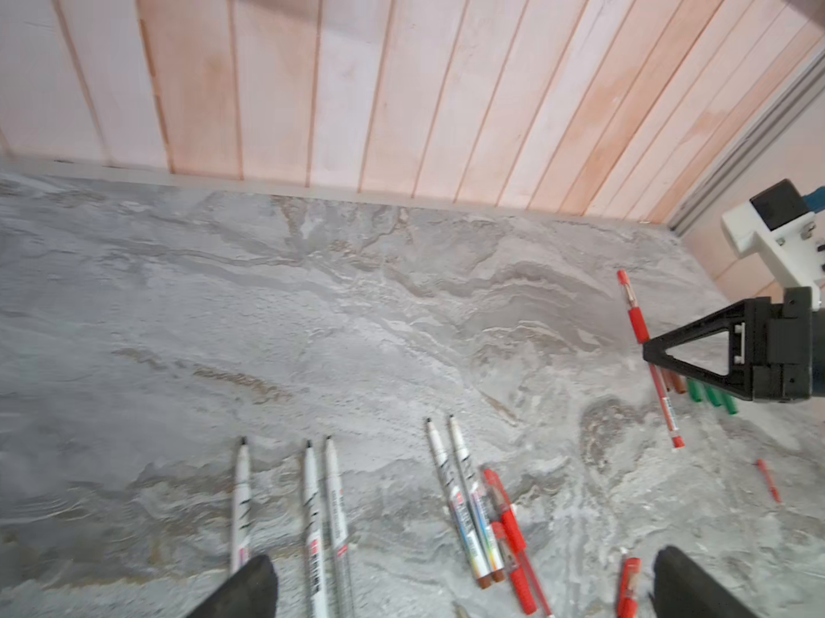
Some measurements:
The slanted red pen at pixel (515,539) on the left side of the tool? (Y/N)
N

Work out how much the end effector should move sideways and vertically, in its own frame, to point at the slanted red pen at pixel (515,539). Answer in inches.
right by 1.6 / down by 7.0

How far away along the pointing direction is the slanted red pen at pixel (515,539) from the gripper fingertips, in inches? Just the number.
5.8

